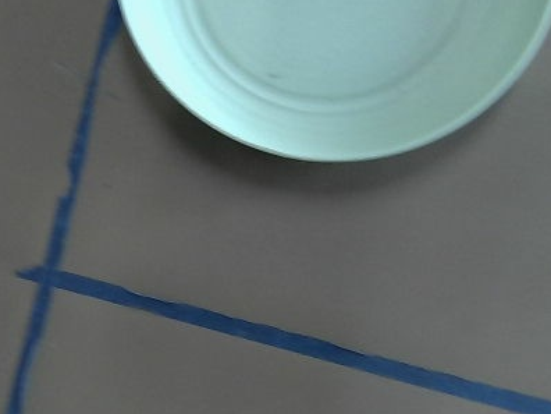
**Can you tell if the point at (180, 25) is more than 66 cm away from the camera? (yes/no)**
no

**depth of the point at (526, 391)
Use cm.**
~34 cm

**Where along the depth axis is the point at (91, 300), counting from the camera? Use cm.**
~36 cm

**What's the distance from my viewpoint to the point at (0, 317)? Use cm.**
~36 cm

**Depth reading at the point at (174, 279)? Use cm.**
~35 cm

